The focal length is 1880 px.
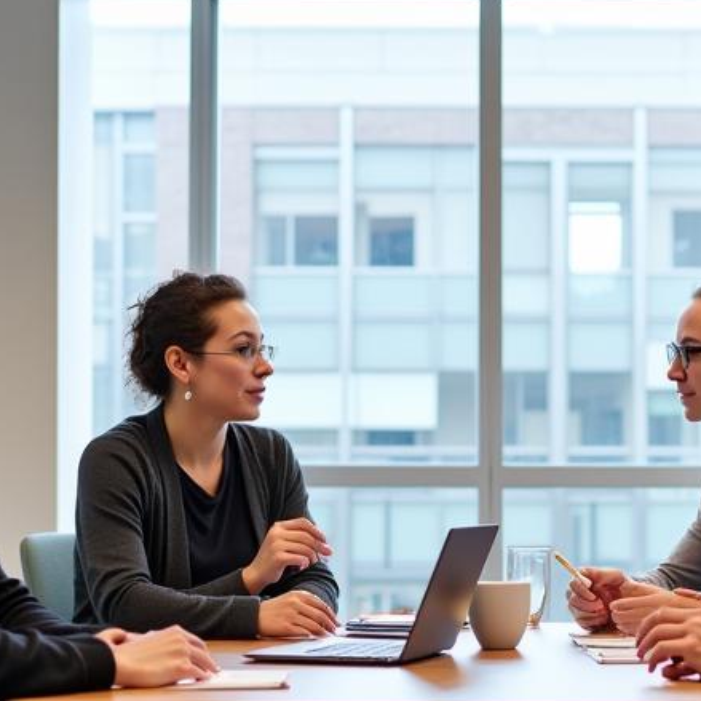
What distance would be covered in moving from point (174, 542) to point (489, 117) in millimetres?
3103

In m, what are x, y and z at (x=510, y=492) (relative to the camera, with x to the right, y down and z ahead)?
(0.49, 0.43, 5.72)

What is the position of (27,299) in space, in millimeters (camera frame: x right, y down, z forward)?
(-884, -136, 5287)

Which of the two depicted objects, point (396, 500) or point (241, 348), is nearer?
point (241, 348)

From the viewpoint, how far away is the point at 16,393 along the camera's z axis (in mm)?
5264

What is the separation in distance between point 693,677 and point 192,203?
4044 mm

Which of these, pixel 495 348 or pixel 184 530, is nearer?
pixel 184 530

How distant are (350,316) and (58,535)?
2791 mm

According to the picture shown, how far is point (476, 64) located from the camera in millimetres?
5912

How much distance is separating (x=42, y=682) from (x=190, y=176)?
4095mm

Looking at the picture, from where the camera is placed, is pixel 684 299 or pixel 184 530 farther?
pixel 684 299

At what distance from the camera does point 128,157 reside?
5901 millimetres

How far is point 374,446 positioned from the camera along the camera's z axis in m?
5.77

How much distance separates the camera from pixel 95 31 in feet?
19.5

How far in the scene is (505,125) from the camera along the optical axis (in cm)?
589

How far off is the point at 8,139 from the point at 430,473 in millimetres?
1564

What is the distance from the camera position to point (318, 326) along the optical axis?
231 inches

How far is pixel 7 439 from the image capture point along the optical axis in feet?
17.3

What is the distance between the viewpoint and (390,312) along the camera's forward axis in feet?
19.2

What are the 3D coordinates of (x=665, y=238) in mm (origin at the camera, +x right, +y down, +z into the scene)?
(981, -350, 5843)

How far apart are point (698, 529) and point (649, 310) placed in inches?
102
